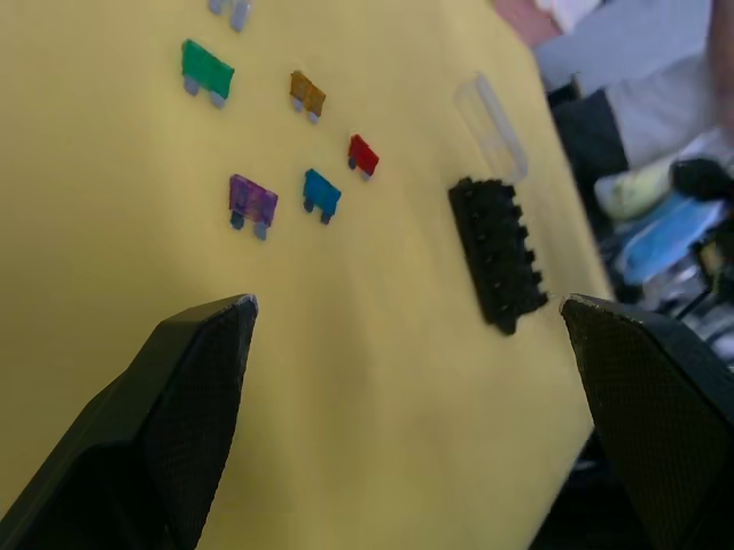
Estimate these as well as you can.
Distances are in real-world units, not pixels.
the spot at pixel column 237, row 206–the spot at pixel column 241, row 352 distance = 75 mm.
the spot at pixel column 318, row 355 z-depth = 159 mm.
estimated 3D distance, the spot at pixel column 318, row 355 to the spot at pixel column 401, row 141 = 159 mm.
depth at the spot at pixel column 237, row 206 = 153 mm.
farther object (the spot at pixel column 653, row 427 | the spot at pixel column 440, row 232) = The spot at pixel column 440, row 232.
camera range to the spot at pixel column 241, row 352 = 91 mm.
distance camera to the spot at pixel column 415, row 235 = 244 mm.
